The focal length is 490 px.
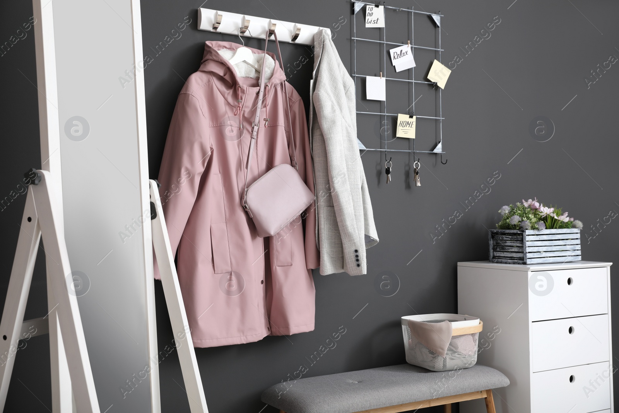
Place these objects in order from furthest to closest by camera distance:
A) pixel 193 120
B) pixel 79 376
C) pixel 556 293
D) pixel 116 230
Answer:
1. pixel 556 293
2. pixel 193 120
3. pixel 116 230
4. pixel 79 376

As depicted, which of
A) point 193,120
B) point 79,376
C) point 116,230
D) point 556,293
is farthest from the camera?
point 556,293

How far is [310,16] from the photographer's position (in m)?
2.08

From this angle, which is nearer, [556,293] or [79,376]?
[79,376]

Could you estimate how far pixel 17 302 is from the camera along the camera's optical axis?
110 cm

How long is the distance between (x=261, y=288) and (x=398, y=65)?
1189 millimetres

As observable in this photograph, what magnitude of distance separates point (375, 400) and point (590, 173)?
1.89 meters

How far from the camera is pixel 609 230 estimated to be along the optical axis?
277 cm

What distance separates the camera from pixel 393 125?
2234 mm

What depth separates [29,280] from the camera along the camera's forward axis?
3.70 ft

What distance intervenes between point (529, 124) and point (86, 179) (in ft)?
7.22

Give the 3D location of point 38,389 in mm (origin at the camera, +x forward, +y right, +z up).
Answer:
(1618, -891, -603)

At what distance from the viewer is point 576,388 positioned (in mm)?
2049

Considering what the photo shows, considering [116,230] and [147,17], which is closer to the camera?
[116,230]

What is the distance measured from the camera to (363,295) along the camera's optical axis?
2.17 meters

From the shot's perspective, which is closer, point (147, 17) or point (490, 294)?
point (147, 17)

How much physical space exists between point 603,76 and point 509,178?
918 millimetres

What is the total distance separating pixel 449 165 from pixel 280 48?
38.2 inches

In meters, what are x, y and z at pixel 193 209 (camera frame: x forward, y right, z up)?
(1.73, -0.41, -0.01)

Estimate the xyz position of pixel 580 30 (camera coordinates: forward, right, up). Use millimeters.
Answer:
(2709, 1495, 971)

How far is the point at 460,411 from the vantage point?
2.31 meters

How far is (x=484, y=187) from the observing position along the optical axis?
244 centimetres

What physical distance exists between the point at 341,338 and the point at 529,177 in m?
1.32
